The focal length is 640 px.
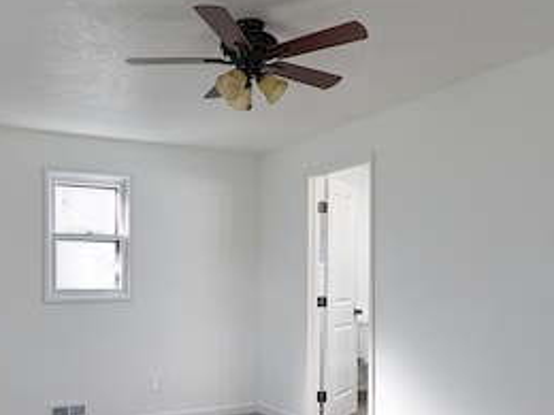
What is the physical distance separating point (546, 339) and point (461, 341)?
0.58 m

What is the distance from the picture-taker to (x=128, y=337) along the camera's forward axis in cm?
525

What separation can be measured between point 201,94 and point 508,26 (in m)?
1.86

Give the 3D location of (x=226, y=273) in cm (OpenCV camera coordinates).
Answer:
(-47, 63, 584)

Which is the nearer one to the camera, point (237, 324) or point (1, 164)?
point (1, 164)

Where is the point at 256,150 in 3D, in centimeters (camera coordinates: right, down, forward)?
(-19, -49, 594)

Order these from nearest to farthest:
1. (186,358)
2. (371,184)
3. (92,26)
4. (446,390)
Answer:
(92,26) < (446,390) < (371,184) < (186,358)

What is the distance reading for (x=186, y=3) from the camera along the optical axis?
2912mm

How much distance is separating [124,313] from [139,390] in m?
0.67

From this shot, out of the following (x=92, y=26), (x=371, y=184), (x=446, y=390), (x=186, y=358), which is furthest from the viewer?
(x=186, y=358)

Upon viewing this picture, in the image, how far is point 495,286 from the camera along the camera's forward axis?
3684 mm

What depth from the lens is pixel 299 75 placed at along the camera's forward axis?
3.02 meters

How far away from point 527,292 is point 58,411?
359 cm

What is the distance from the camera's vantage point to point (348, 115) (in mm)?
4735

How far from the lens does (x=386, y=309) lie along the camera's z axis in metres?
4.46

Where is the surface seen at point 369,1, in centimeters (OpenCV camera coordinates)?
(39, -87, 292)

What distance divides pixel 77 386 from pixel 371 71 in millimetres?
3306

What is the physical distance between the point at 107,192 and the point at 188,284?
105cm

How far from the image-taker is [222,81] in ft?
9.94

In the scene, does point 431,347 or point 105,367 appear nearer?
point 431,347

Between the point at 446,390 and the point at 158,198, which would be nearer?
the point at 446,390

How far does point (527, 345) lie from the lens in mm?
3458

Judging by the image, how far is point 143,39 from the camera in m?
3.27
